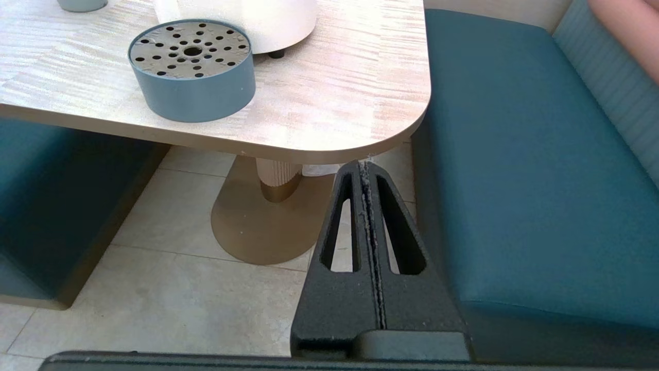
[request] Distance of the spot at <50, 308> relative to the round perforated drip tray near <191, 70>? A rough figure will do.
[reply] Looks like 97 centimetres.
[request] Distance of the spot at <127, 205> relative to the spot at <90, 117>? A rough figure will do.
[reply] Looks like 86 centimetres.
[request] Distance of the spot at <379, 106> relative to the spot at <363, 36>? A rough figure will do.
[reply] Looks like 17 centimetres.
